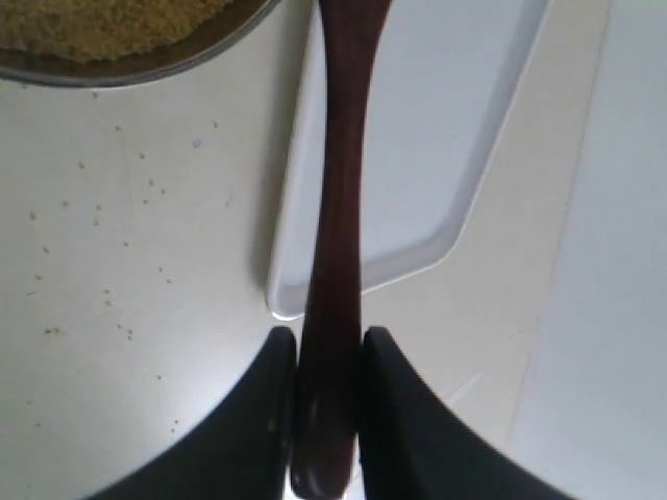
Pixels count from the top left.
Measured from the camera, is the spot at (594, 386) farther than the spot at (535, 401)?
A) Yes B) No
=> B) No
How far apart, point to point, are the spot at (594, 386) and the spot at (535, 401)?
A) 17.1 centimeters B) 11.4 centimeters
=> A) 17.1 centimeters
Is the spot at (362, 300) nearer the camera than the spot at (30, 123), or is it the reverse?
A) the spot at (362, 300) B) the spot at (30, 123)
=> B) the spot at (30, 123)
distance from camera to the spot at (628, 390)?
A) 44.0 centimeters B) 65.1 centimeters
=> B) 65.1 centimeters
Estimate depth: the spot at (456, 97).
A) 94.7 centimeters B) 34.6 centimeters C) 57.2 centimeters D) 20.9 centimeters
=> B) 34.6 centimeters
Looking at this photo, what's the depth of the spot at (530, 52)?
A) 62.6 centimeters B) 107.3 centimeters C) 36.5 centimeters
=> C) 36.5 centimeters
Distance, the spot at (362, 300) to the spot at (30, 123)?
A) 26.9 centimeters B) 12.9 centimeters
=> A) 26.9 centimeters
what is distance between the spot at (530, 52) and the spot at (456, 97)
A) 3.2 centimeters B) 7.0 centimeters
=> B) 7.0 centimeters
